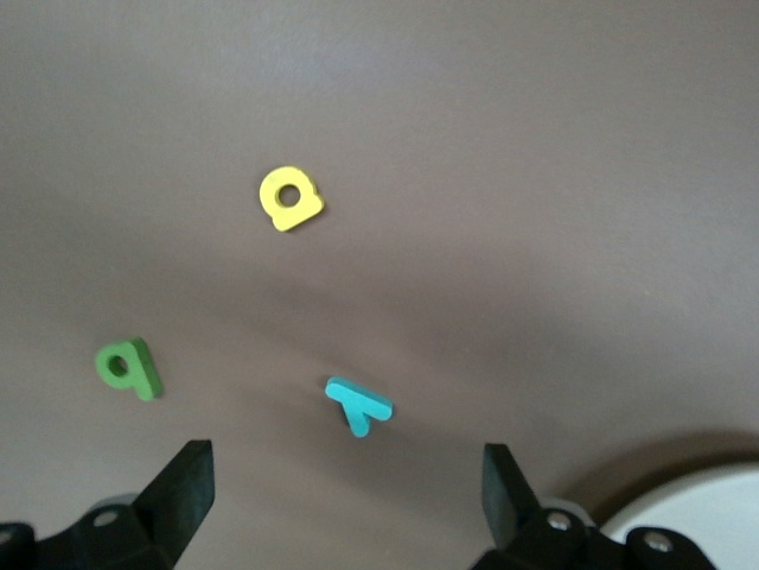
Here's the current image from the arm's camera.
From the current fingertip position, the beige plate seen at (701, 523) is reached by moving 17.8 centimetres right, 7.2 centimetres down and 6.5 centimetres forward.
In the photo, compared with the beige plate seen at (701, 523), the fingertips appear higher.
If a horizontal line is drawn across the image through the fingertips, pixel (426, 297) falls above it.
